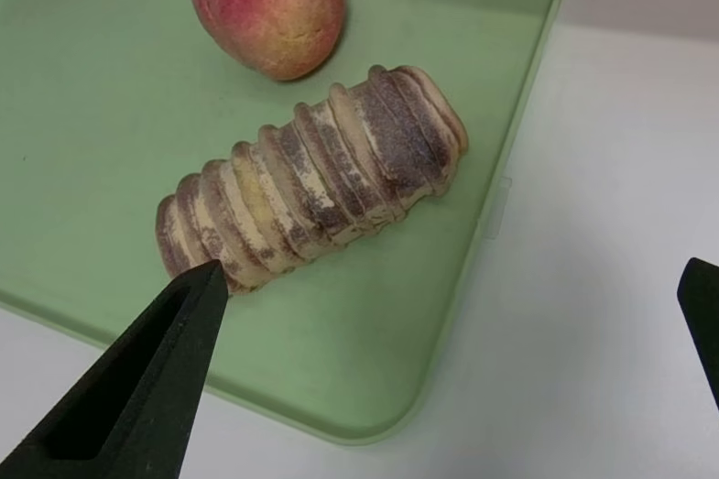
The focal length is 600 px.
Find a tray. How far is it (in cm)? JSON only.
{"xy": [38, 155], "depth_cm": 35.8}
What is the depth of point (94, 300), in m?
0.323
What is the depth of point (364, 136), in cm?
25.4
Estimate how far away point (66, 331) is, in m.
0.319
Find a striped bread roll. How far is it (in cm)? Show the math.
Location: (312, 177)
Endpoints: (162, 260), (452, 108)
Size in pixels = √((452 − 162)² + (260 − 108)²) = 327 px
True size ≈ 14.8 cm
Depth = focal length × true size / size in pixels = 600 × 14.8 / 327 = 27.2 cm
